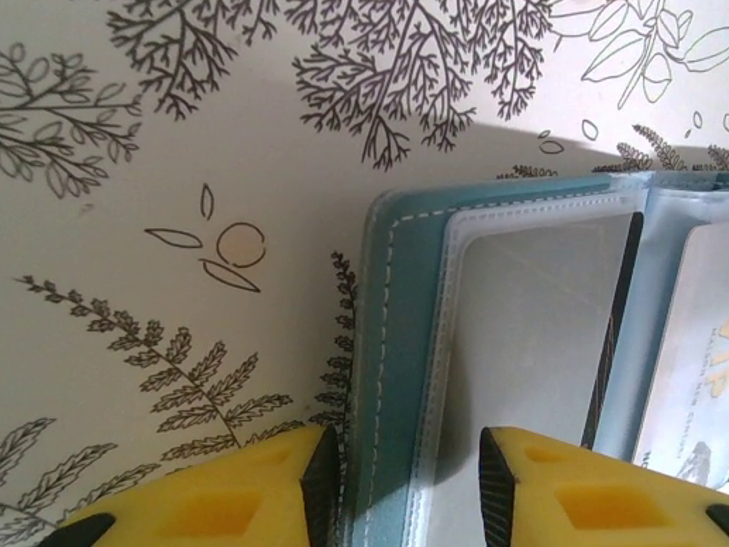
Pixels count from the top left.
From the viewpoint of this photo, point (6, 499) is 8.3 cm away.
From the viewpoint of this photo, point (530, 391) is 10.4 cm away.
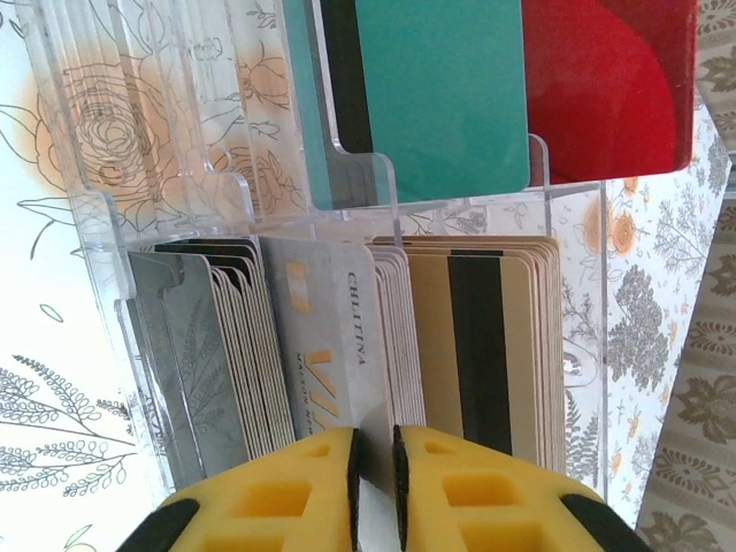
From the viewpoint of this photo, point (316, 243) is 8.7 cm away.
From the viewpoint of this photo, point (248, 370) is 10.1 cm away.
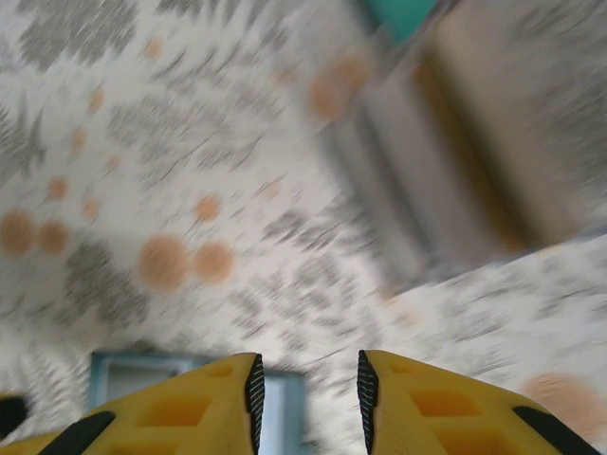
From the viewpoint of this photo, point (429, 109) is 22.3 cm away.
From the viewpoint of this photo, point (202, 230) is 26.1 cm away.
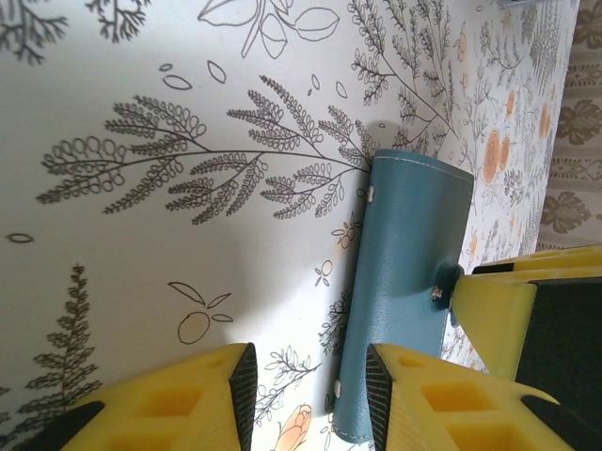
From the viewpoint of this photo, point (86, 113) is 6.1 cm away.
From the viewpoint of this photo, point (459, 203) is 14.6 cm away.
